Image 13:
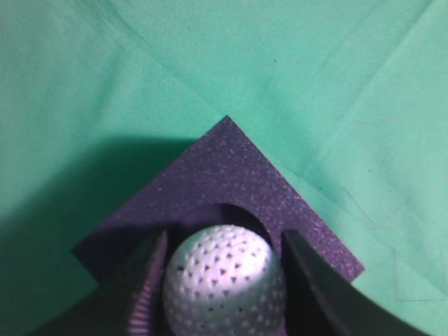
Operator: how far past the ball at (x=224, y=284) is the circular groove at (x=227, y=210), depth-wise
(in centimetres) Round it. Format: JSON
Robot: {"value_cm": 4}
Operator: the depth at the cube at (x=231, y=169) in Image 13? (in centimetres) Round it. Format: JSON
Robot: {"value_cm": 13}
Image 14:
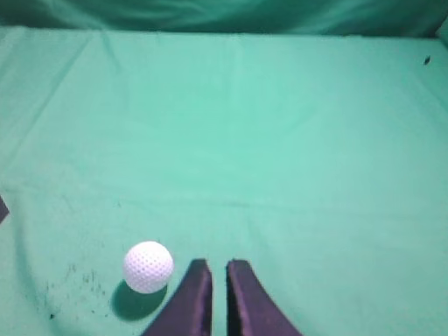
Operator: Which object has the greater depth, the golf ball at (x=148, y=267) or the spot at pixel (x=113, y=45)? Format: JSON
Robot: {"value": "spot at pixel (x=113, y=45)"}
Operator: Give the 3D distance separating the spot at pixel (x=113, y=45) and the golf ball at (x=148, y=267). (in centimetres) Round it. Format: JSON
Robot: {"value_cm": 44}
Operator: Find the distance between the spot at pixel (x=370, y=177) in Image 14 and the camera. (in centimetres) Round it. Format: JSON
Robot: {"value_cm": 44}
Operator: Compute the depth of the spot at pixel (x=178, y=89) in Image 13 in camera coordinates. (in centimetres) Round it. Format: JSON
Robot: {"value_cm": 22}
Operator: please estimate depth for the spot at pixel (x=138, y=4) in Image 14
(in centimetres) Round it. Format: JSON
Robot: {"value_cm": 69}
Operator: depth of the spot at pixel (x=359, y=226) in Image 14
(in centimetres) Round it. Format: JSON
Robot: {"value_cm": 39}
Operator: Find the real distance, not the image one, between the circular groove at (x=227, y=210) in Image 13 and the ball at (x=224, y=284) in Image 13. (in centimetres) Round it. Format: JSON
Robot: {"value_cm": 4}
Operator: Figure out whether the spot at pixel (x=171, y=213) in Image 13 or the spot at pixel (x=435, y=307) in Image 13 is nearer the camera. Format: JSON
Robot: {"value": "spot at pixel (x=171, y=213) in Image 13"}
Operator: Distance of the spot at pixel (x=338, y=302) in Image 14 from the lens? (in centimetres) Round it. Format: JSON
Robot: {"value_cm": 34}
